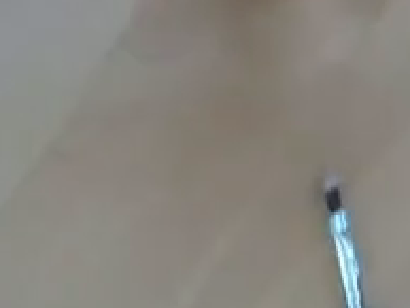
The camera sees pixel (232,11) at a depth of 16.5 cm.
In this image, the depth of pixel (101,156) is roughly 17.1 cm.
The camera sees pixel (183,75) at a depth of 16.8 cm.
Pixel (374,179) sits 17.3 cm from the camera.
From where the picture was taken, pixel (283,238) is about 17.6 cm away.
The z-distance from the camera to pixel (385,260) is 17.8 cm.
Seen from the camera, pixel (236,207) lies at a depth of 17.4 cm.
